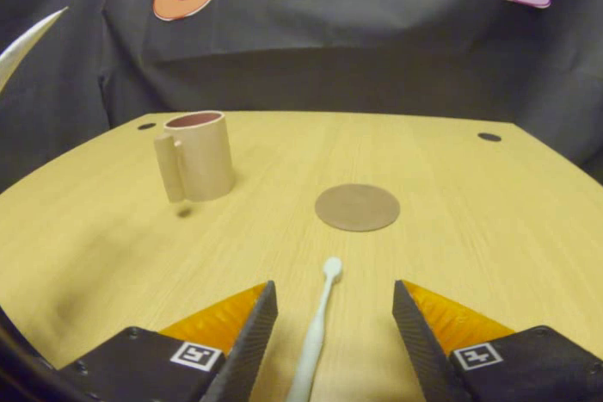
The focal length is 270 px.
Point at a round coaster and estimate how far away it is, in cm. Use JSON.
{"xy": [357, 207], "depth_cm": 30.3}
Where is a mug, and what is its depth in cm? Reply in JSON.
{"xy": [196, 156], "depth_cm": 28.0}
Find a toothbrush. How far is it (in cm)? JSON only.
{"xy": [308, 355], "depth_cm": 13.2}
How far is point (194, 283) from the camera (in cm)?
18.8
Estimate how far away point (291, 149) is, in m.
0.467
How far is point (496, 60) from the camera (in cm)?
56.4
